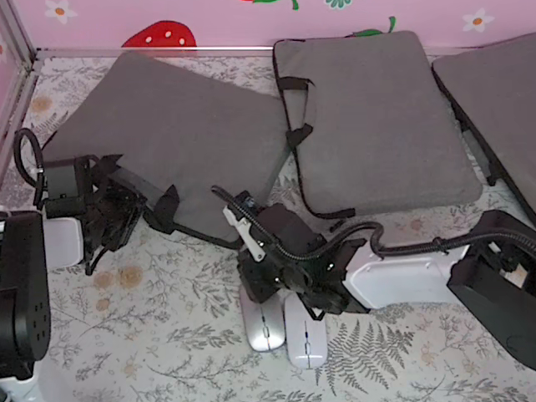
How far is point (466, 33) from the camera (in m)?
1.245
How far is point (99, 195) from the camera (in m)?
0.897
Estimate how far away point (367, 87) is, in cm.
113.1
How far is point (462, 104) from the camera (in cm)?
110.3
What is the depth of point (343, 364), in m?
0.854
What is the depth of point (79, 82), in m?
1.197
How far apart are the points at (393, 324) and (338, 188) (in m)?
0.223
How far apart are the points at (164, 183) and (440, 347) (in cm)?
48.7
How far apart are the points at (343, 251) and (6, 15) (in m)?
0.817
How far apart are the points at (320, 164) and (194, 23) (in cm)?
40.7
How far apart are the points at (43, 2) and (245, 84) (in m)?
0.419
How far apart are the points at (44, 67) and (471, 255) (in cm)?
95.7
